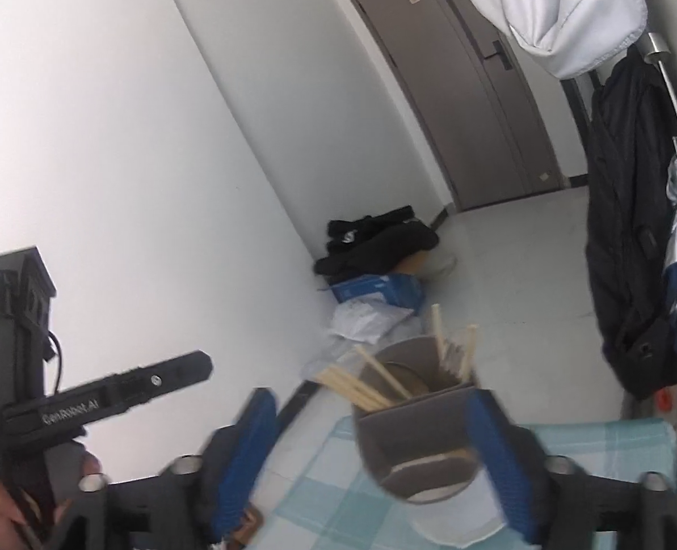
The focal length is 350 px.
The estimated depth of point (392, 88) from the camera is 2.23 m.
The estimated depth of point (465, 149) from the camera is 2.25 m.
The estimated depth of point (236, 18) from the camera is 1.36 m.
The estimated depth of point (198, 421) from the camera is 1.02 m.
